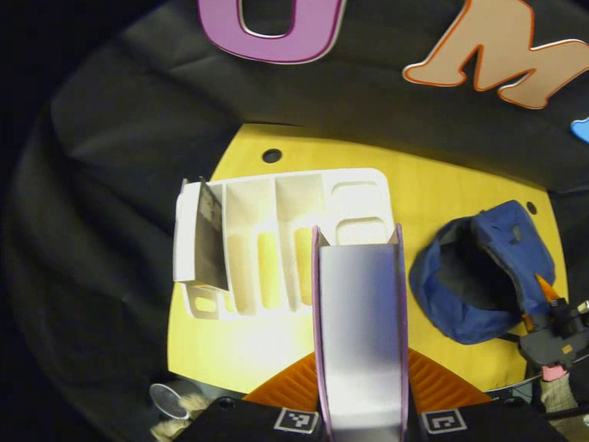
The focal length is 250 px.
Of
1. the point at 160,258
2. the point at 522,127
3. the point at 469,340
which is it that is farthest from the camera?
the point at 160,258

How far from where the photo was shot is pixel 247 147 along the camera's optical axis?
671 millimetres

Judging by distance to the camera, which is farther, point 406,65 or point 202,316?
point 202,316

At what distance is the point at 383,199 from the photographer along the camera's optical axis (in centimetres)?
37.0

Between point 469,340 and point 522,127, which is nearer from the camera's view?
point 522,127

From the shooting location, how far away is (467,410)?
0.139 feet

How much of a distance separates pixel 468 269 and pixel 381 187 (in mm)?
322

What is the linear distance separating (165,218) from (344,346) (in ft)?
2.862

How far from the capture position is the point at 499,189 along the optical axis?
54.7cm

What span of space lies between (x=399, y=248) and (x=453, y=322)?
481 mm

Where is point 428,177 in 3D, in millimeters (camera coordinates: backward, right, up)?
(-584, 353, 146)

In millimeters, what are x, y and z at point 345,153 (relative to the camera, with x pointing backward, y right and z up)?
(-633, 129, 211)

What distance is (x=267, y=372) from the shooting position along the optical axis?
1.388 ft

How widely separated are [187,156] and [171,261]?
0.406m

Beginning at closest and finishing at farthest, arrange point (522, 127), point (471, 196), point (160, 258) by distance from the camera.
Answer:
point (522, 127), point (471, 196), point (160, 258)

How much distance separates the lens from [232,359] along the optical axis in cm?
44.0

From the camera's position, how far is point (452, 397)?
2.26 inches

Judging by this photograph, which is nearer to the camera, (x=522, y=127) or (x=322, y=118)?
(x=522, y=127)

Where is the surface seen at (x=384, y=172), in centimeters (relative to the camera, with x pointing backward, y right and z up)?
(-60.1, 22.9, 15.0)

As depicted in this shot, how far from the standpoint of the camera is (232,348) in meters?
0.449

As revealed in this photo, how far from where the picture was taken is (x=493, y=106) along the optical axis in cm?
27.5

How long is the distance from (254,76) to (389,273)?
472 millimetres

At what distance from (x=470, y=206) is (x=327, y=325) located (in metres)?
0.648
